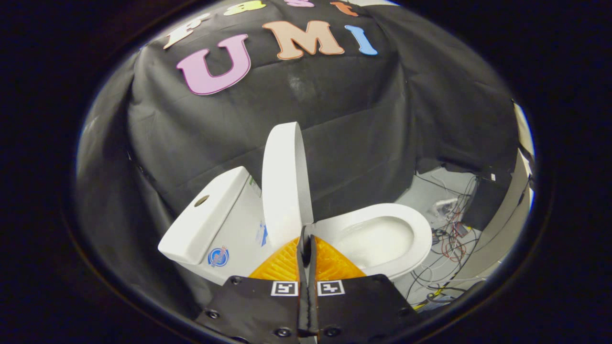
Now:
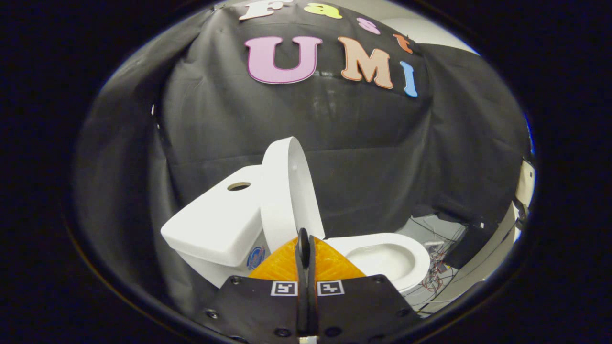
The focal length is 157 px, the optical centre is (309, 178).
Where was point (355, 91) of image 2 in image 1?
[301, 68]
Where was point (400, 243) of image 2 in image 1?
[397, 215]
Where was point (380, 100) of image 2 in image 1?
[335, 67]
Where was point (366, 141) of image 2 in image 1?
[334, 112]
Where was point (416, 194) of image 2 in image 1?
[414, 152]
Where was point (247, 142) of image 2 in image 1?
[215, 152]
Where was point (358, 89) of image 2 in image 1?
[304, 64]
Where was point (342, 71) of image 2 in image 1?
[278, 54]
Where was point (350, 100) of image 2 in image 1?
[300, 77]
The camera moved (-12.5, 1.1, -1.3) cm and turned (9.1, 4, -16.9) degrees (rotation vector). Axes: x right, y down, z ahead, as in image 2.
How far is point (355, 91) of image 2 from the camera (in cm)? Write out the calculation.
Same point in image 1: (301, 68)
Lens distortion: too large to triangulate
Depth ≈ 55.0 cm
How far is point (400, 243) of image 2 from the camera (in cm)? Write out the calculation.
Same point in image 1: (397, 215)
Lens distortion: too large to triangulate
Depth ≈ 43.5 cm
